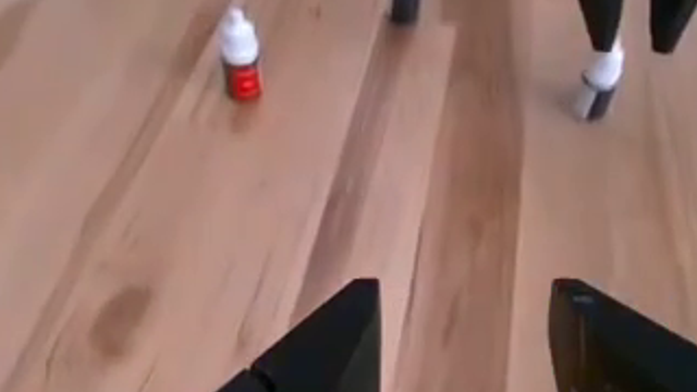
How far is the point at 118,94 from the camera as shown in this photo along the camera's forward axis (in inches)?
14.35

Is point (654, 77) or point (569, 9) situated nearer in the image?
point (654, 77)

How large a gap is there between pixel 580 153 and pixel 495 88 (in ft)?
0.20

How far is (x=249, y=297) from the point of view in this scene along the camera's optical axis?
29.3 centimetres

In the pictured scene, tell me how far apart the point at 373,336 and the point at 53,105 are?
311 millimetres

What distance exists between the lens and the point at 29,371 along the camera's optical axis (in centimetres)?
27.2

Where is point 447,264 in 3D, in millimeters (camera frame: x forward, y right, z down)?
(305, 43, 30)

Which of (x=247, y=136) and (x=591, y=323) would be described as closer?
(x=591, y=323)

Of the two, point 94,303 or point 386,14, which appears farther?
point 386,14

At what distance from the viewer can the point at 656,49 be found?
1.109 ft

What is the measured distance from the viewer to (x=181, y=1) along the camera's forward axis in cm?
41.4

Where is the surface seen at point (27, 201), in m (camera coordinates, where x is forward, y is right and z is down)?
(0.321, -0.139, 0.002)

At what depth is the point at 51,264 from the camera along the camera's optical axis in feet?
0.99

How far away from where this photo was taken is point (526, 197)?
0.33 m

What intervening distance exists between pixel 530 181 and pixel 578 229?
3.3 centimetres

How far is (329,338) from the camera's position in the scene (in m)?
0.08

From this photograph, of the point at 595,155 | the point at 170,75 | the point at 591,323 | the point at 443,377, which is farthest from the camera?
the point at 170,75

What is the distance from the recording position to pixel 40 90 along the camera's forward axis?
0.36m

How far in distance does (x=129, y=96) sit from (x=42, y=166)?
56 mm

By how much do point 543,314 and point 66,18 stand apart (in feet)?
0.98

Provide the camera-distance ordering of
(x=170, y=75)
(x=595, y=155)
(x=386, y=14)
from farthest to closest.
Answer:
(x=386, y=14)
(x=170, y=75)
(x=595, y=155)

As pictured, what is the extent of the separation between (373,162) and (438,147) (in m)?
0.03

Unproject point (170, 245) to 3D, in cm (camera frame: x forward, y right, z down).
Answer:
(30.8, -7.5, 2.1)
